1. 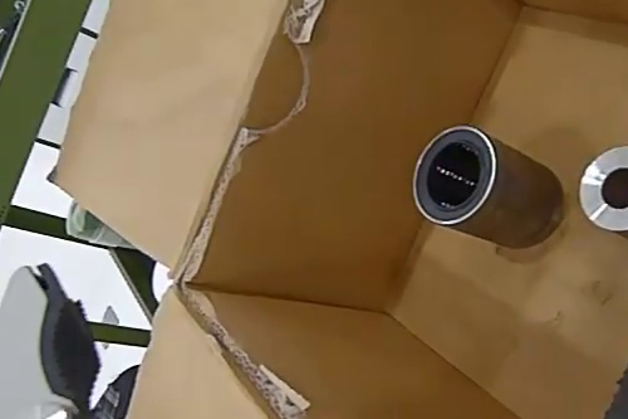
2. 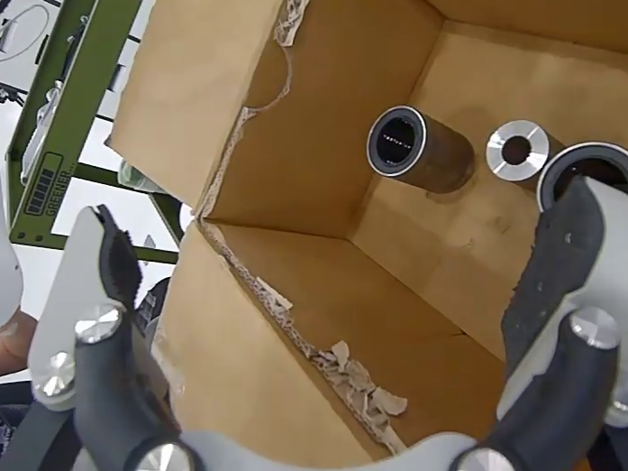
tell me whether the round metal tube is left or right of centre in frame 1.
right
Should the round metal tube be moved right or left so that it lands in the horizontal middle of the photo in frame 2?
left
